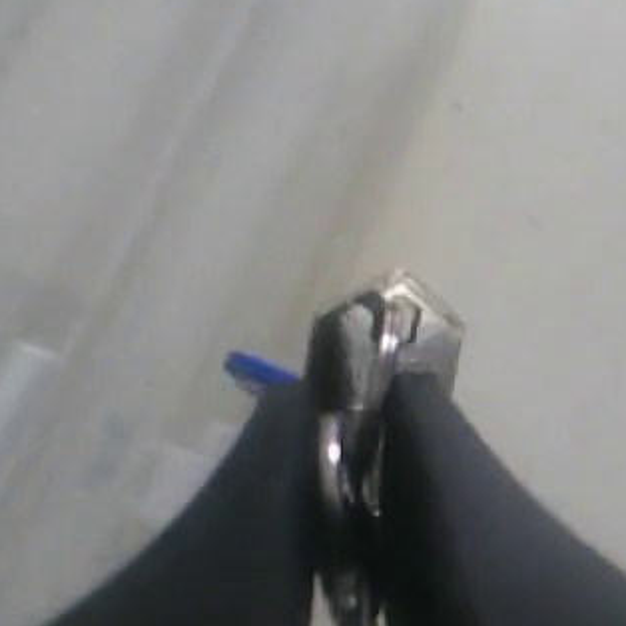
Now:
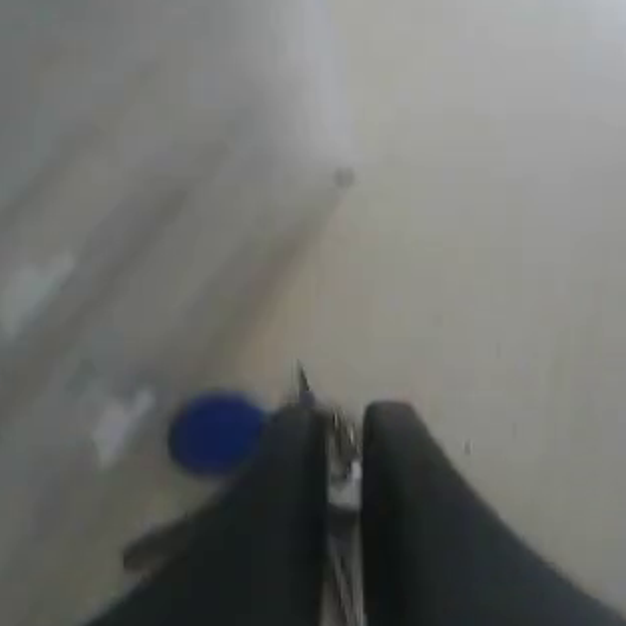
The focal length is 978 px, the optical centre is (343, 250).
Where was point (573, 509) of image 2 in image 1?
out of view
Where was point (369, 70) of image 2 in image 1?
out of view
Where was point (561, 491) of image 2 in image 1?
out of view
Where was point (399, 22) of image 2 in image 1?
out of view
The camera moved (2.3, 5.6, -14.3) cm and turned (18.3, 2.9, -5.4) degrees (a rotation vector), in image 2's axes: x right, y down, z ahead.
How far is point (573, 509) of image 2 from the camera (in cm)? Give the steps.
Same point in image 1: out of view, so can't triangulate
Depth ≈ 29.8 cm
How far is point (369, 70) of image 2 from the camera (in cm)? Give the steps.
Same point in image 1: out of view, so can't triangulate
Depth ≈ 46.0 cm
